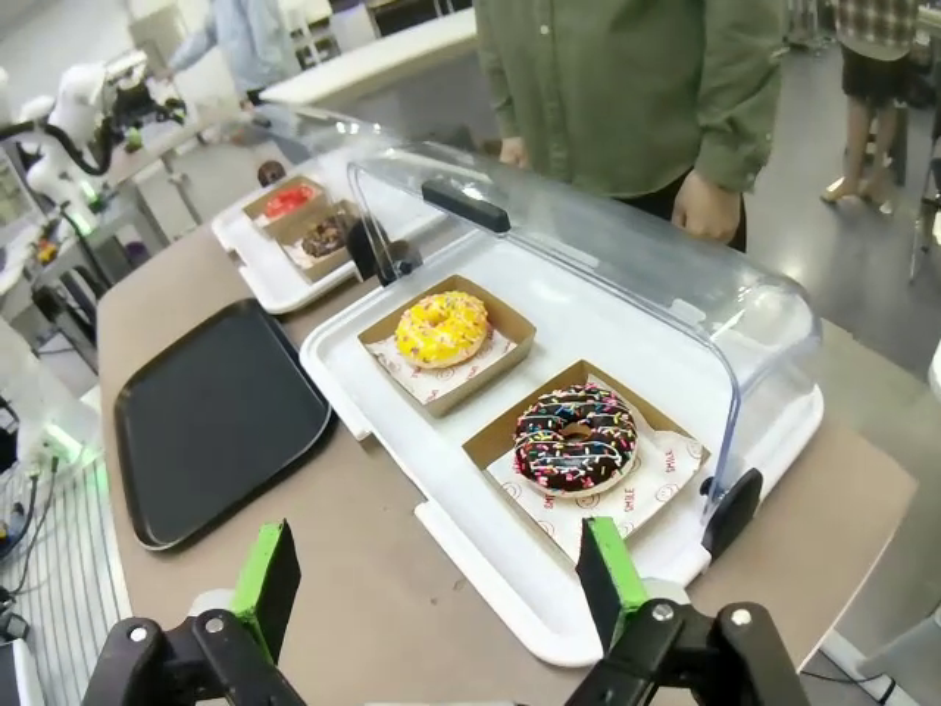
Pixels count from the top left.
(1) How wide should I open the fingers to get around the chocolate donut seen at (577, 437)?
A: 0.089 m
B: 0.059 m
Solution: A: 0.089 m
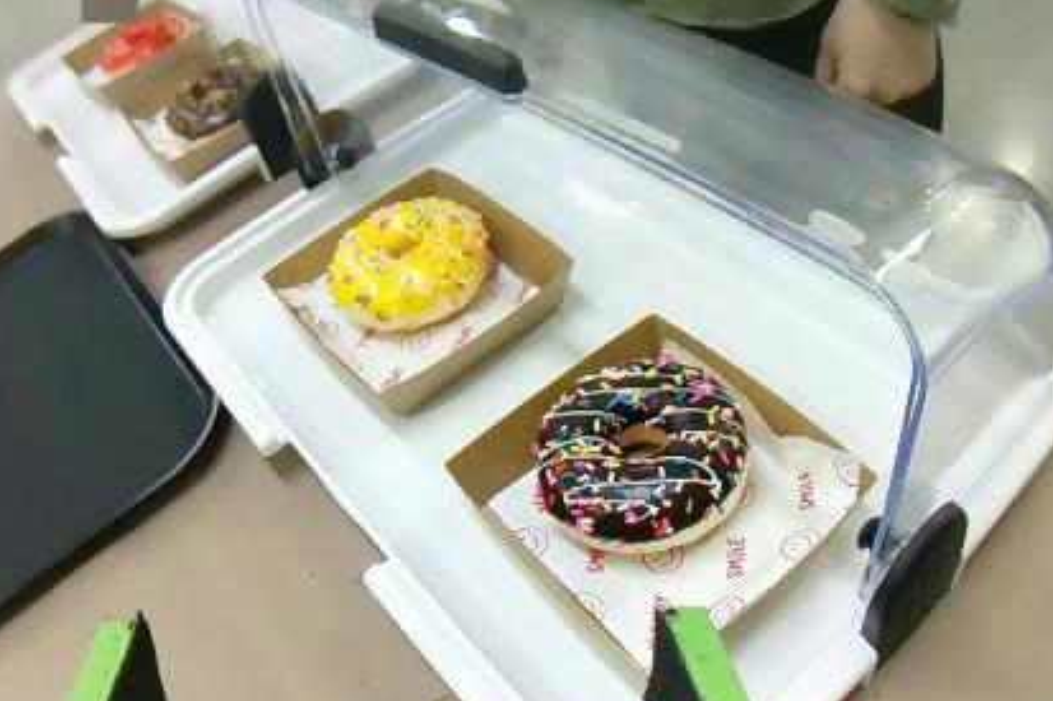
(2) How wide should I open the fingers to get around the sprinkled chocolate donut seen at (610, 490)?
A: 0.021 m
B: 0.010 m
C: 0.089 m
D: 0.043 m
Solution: C: 0.089 m
